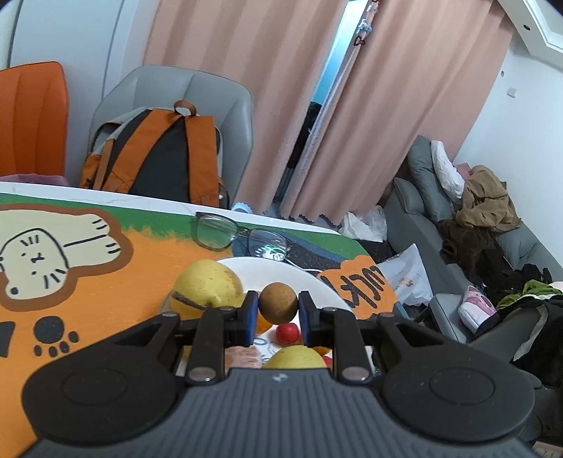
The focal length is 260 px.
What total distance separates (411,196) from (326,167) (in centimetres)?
70.3

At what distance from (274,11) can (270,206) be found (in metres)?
1.25

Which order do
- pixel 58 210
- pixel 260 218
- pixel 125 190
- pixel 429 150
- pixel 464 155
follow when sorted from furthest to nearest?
pixel 464 155
pixel 429 150
pixel 125 190
pixel 260 218
pixel 58 210

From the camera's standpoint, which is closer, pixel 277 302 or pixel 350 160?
pixel 277 302

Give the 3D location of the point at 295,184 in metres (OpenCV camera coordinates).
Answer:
(0.103, -0.326, 1.667)

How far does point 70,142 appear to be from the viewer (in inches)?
27.19

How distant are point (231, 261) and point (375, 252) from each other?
158.9 centimetres

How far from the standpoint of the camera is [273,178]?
5.298 ft

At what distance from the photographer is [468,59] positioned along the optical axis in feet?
4.17

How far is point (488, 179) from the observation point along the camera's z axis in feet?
5.00

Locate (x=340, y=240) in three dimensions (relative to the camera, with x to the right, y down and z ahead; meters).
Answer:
(0.111, 0.009, 0.462)

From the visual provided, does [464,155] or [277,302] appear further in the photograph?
[464,155]

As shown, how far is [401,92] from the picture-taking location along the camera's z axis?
54.22 inches

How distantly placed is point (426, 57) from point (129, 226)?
1.89 meters

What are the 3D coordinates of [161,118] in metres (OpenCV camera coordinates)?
(-0.292, -0.291, 0.559)

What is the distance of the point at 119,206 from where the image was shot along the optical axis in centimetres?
32.8

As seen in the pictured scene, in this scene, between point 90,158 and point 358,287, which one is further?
point 90,158

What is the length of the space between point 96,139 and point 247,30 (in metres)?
0.96

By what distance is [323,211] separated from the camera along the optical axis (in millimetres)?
1915

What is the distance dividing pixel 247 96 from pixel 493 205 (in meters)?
1.88

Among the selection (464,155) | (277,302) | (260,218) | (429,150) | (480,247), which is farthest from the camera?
(464,155)

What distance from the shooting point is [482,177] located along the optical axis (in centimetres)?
155.5

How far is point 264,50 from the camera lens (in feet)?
3.61
